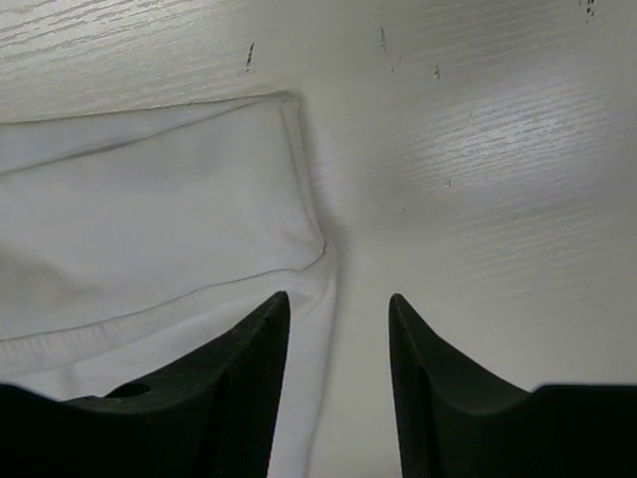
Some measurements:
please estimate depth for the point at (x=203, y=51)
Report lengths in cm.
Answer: about 16.9 centimeters
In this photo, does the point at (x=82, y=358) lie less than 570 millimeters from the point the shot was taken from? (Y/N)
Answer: Y
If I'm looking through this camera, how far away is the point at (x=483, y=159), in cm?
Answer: about 19.1 centimeters
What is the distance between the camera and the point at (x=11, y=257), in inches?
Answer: about 8.5 inches
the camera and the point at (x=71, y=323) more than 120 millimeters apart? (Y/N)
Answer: Y
